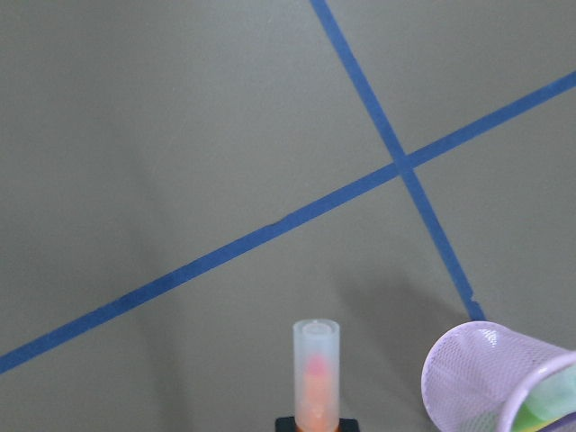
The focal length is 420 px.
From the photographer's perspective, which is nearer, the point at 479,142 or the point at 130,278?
the point at 130,278

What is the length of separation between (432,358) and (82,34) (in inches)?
12.41

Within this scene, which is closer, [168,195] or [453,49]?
[168,195]

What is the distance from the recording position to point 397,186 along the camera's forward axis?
0.288 m

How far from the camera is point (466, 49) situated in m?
0.297

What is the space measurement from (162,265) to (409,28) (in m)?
0.236

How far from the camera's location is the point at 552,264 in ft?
0.969

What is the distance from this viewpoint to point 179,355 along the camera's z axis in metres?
0.271

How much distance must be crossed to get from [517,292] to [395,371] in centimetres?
10.2

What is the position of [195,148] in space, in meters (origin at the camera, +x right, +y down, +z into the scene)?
(-0.061, -0.046, 0.278)

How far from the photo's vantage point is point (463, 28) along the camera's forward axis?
297 mm

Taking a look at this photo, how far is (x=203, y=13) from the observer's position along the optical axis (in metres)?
0.282

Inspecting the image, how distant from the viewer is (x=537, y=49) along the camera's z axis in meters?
0.302

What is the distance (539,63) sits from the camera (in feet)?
0.988

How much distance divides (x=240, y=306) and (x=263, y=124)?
12.3 centimetres

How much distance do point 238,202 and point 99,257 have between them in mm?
96

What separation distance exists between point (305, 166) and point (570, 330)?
0.219 metres

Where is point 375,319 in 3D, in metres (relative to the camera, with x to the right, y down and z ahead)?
(0.059, 0.068, 0.282)

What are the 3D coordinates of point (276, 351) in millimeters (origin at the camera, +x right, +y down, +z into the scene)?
(-7, 88, 276)

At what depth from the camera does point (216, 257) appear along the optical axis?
276mm

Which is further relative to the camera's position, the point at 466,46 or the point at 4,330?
the point at 466,46
